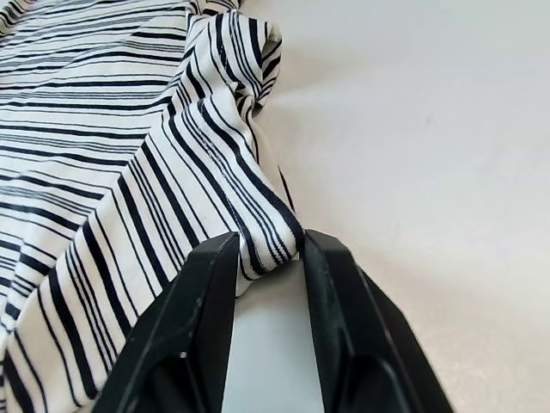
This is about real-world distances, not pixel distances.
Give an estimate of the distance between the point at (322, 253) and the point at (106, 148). approx 15.6 centimetres
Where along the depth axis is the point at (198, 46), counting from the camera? Approximately 15.0 centimetres.
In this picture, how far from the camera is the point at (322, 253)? 7.4 centimetres from the camera.
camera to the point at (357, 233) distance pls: 10.8 centimetres from the camera.
